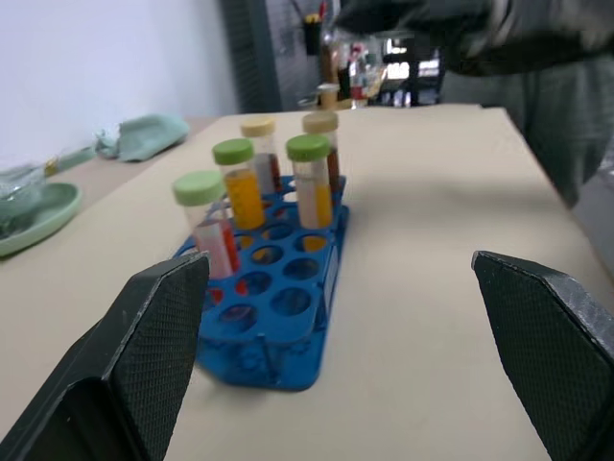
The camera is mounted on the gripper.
Out of the spot at pixel (x=179, y=310) and the spot at pixel (x=464, y=206), the one further from the camera is the spot at pixel (x=464, y=206).
As the crow flies, the spot at pixel (x=464, y=206) to the spot at pixel (x=562, y=154) is 62.1 cm.
In the real scene, the spot at pixel (x=179, y=310) and the spot at pixel (x=177, y=398) are separated by 1.8 cm, point to point.
The spot at pixel (x=24, y=213) is at a depth of 47.0 cm.
In this image, the depth of the spot at pixel (x=562, y=154) is roughly 85.4 cm.
A string stretched from the spot at pixel (x=380, y=290) to the spot at pixel (x=24, y=213) would measure 45.0 cm.
